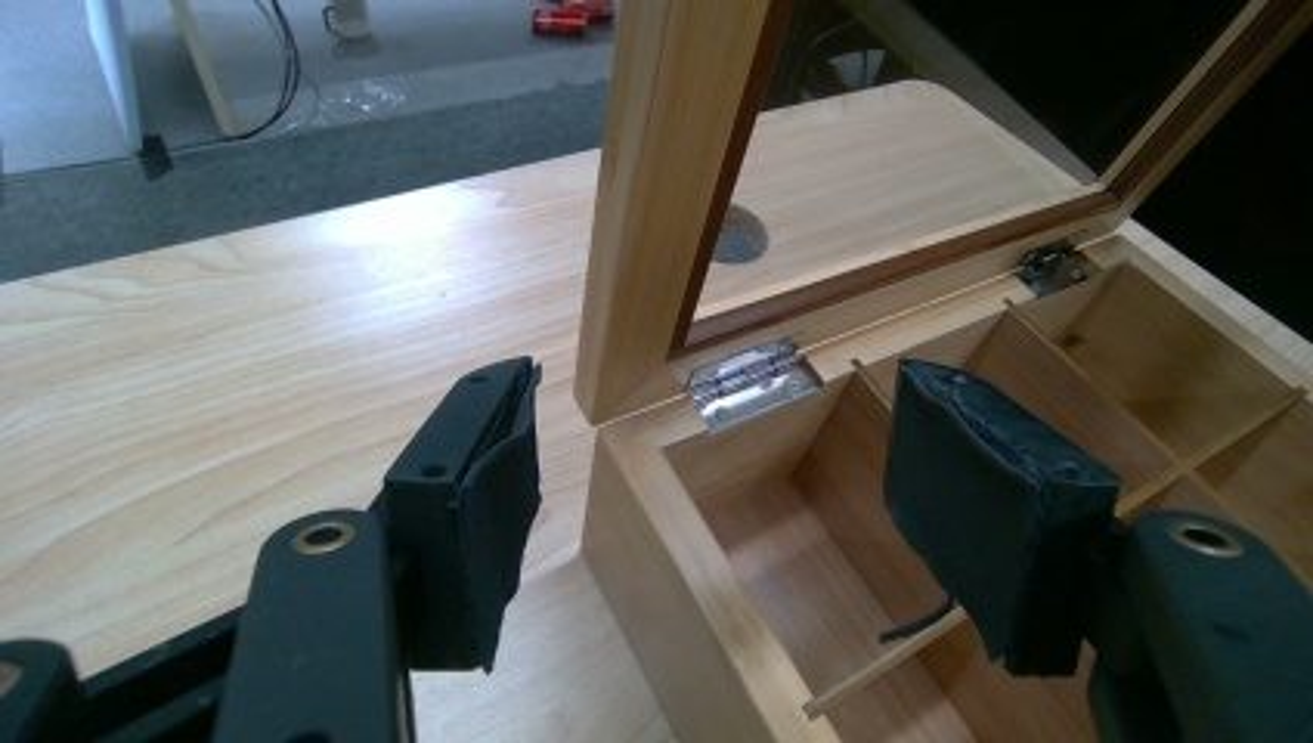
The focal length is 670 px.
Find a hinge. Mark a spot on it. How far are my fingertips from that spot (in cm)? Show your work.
Where the fingertips would meet: pixel (717, 409), depth ≈ 11.2 cm
Hinge: pixel (750, 379), depth ≈ 18.9 cm
Ahead = object depth − fingertip depth = 18.9 − 11.2 = 7.7 cm
Right of the fingertips ≈ 1.7 cm
Down from the fingertips ≈ -0.4 cm
Distance = √(ahead² + right² + down²) = √(7.7² + 1.7² + (-0.4)²) = 7.9 cm
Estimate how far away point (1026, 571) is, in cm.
7.1
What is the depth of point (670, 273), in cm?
14.7
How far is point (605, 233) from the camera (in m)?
0.141
